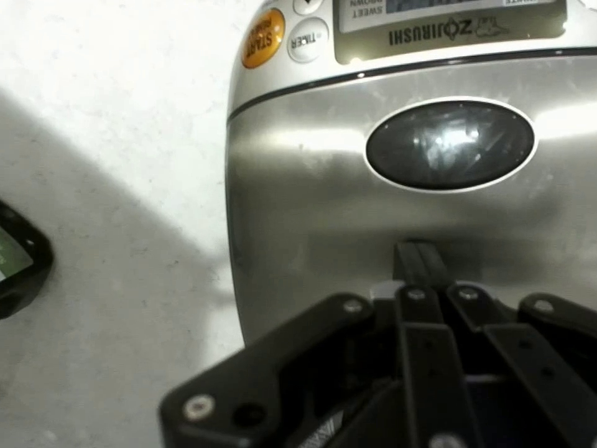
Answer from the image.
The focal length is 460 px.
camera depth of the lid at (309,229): 189 millimeters.
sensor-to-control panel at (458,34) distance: 162 millimeters.
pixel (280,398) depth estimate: 94 millimeters.
